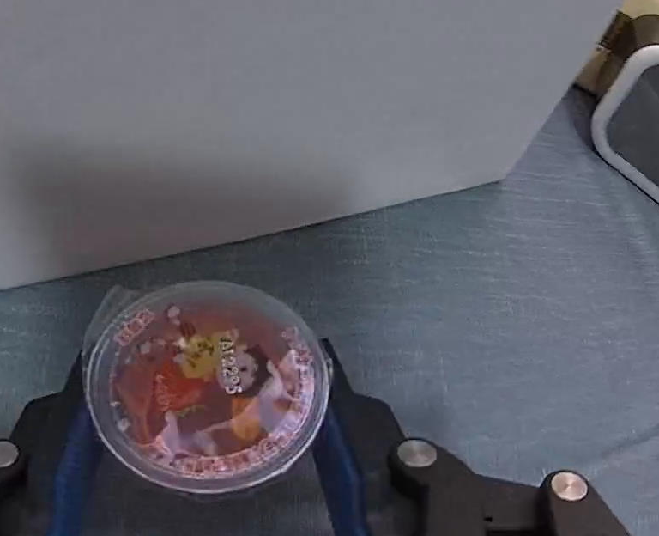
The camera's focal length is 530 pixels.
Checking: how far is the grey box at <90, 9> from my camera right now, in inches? 2.7 in
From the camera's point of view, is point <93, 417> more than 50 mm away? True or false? true
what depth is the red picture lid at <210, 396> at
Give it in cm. 9.9 cm
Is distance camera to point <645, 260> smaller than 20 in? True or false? true
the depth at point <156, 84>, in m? 0.088 m
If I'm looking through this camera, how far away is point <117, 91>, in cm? 8.5 cm
